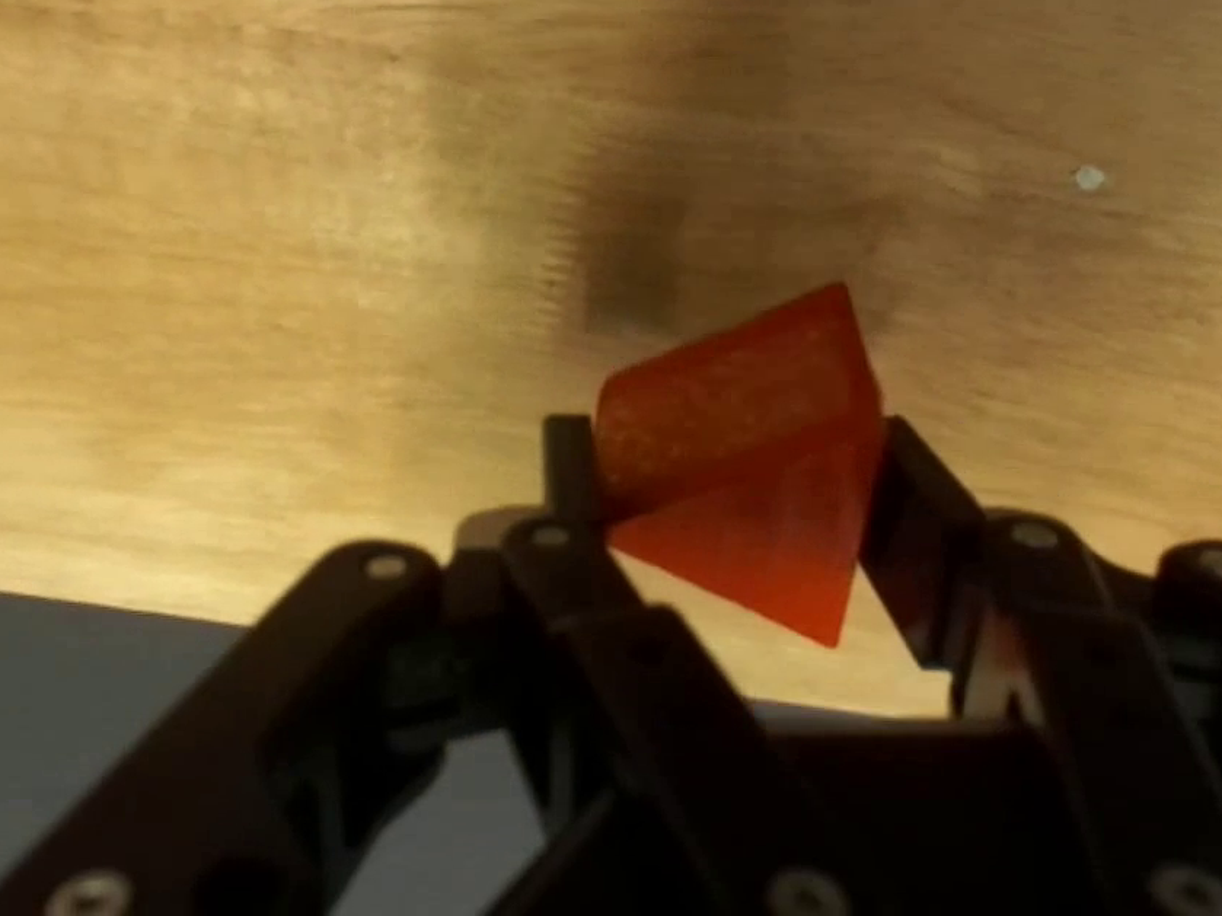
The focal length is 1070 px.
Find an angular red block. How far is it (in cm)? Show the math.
Pixel: (736, 418)
Edge pixels: (597, 414), (874, 474)
Size in pixels = sqrt((874 - 597)**2 + (474 - 414)**2) = 283 px
Physical size ~ 4.1 cm
Depth = focal length * physical size / size in pixels = 1070 * 4.1 / 283 = 15.5 cm
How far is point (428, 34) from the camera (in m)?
0.176
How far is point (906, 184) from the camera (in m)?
0.187
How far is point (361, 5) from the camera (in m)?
0.173
